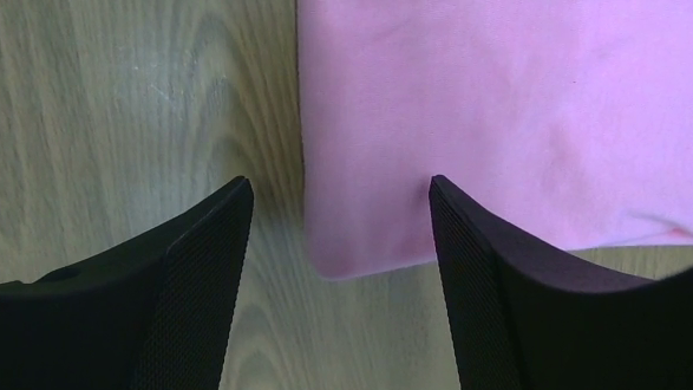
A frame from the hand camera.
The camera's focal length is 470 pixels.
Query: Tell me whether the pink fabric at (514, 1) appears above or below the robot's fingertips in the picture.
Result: Above.
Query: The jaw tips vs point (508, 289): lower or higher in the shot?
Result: Higher.
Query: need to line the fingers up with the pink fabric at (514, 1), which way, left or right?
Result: Right.
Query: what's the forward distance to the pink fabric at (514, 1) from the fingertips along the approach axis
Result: 5.2 centimeters.
